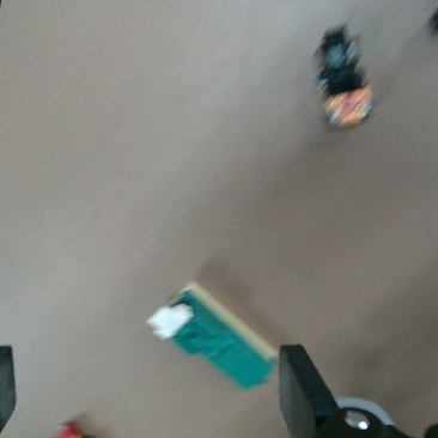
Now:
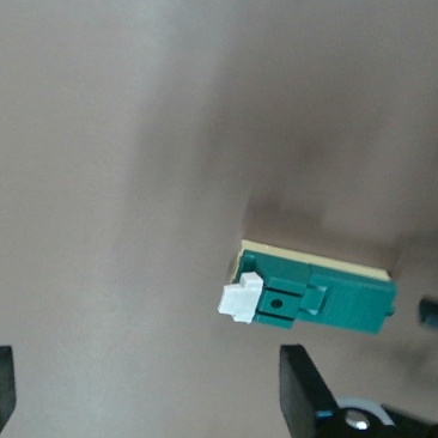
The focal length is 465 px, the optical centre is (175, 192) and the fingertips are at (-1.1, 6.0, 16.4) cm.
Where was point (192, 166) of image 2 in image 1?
[184, 215]
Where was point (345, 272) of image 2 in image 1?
[249, 337]
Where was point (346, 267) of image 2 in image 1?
[252, 335]
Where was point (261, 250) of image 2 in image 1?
[201, 294]
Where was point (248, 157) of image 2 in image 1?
[224, 229]
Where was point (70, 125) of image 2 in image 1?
[119, 143]
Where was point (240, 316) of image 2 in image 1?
[160, 332]
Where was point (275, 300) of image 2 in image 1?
[193, 332]
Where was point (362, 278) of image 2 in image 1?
[258, 347]
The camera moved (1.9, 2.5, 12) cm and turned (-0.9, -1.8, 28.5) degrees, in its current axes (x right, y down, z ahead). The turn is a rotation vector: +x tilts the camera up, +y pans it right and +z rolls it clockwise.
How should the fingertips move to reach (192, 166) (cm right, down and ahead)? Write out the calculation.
In image 1: (184, 215)
Lens distortion: small
Corrected for the turn = (184, 215) rotated by (0.9, 1.8, -28.5) degrees = (206, 197)
Shift in y = 197 - 166 = 31 px
Pixels from centre = 197 - 192 = 5 px
Depth = (focal length * move down - pixels from centre * move ahead) / shift = (465 * 2.5 - 5 * 12) / 31 = (1162.5 - 60) / 31 = 1102.5 / 31 = 35.6 cm
Right of the camera = (x - centre x) * depth / focal length = (192 - 175) * 35.6 / 465 = 1.3 cm
Down from the camera = (y - centre y) * depth / focal length = (166 - 192) * 35.6 / 465 = -2.0 cm
Offset = (right, down, depth) - fingertips = (1.3, -2.0, 35.6) - (-1.1, 6.0, 16.4) = (2.4, -8.0, 19.2) cm
If I closed now, would that point be between the fingertips? no
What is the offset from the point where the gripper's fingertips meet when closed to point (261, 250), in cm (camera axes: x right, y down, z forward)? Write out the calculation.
In image 1: (201, 294)
Lens distortion: small
Corrected for the turn = (201, 294) rotated by (0.9, 1.8, -28.5) degrees = (259, 259)
Shift in y = 259 - 250 = 9 px, too small to triangulate
Estimated depth: about 36.1 cm
Right of the camera = (x - centre x) * depth / focal length = (261 - 175) * 36.1 / 465 = 6.7 cm
Down from the camera = (y - centre y) * depth / focal length = (250 - 192) * 36.1 / 465 = 4.5 cm
Offset = (right, down, depth) - fingertips = (6.7, 4.5, 36.1) - (-1.1, 6.0, 16.4) = (7.8, -1.5, 19.7) cm
If I closed now, would that point be between the fingertips? no
